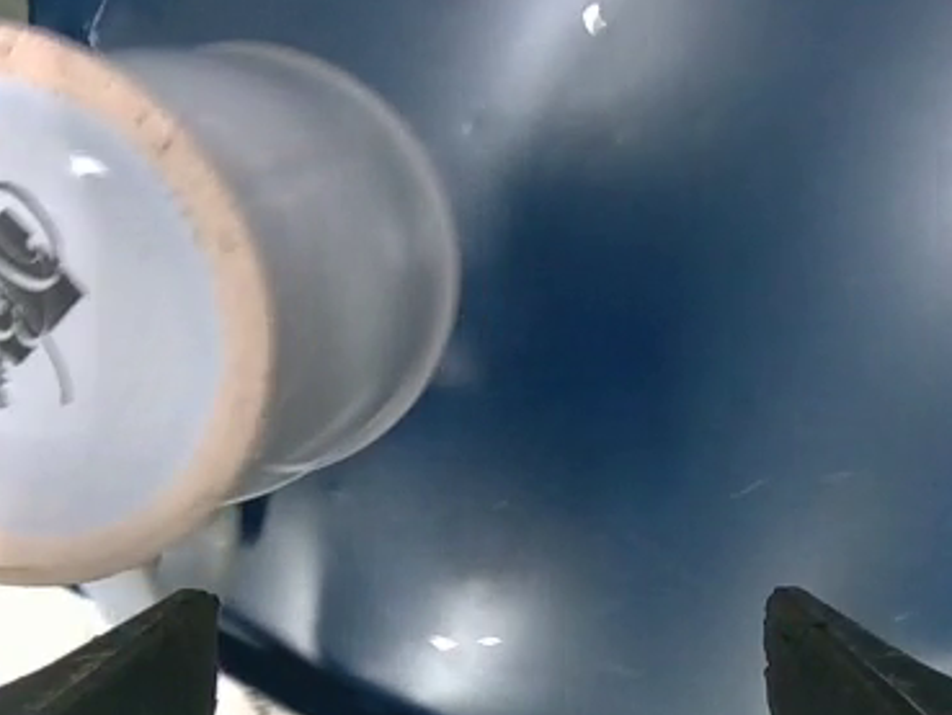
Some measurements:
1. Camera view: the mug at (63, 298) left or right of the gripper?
Left.
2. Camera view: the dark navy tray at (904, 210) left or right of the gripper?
Right.
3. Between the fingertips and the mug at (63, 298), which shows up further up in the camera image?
The mug at (63, 298).
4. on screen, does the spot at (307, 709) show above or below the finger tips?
Below.
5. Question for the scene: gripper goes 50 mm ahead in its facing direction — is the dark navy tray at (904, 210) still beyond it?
Yep.
